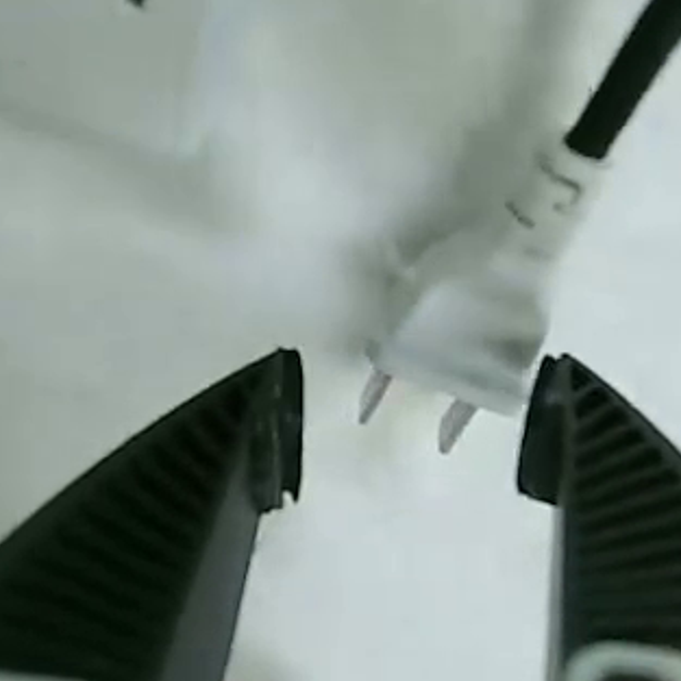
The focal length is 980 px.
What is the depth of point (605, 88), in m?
0.104
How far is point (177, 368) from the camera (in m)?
0.146
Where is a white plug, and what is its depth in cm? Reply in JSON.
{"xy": [471, 307], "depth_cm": 12.1}
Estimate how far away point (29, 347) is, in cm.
14.4
